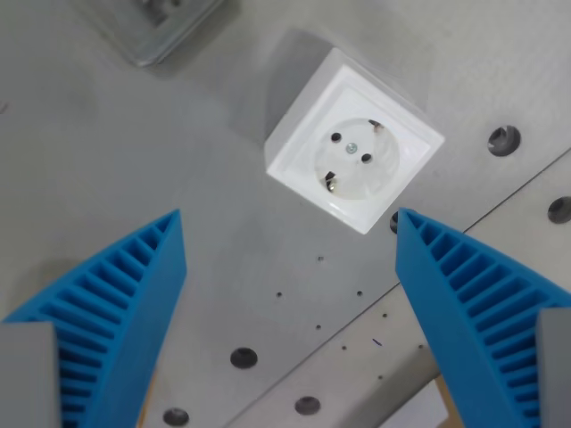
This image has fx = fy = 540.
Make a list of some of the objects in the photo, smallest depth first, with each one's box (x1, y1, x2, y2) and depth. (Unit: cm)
1. clear plastic container: [76, 0, 224, 67], 25.5 cm
2. white power socket: [265, 48, 444, 234], 26.6 cm

